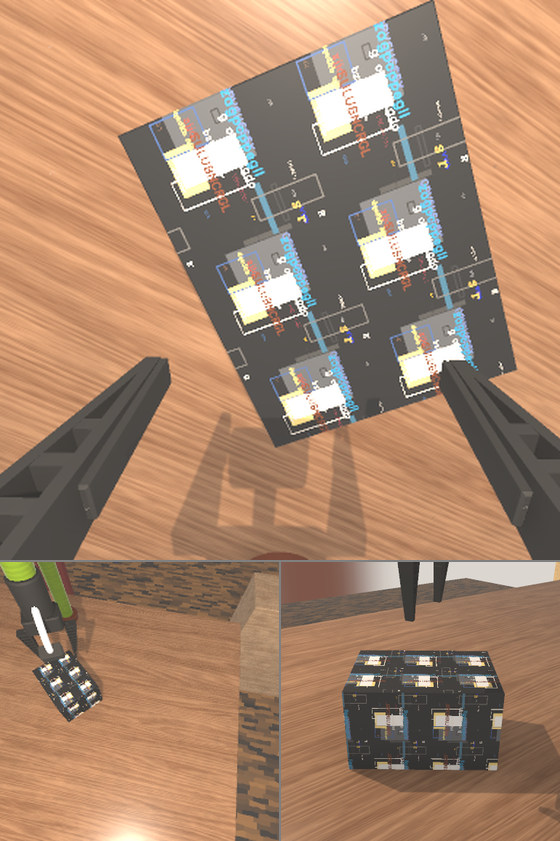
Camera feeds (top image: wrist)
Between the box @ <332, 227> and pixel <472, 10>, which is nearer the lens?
The box @ <332, 227>
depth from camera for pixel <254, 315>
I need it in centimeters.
17.6 cm
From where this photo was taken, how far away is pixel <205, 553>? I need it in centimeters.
36.4 cm
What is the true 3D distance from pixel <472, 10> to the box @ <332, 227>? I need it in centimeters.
17.5 cm
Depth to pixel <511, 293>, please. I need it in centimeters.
26.9 cm
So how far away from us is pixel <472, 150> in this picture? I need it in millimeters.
239 mm
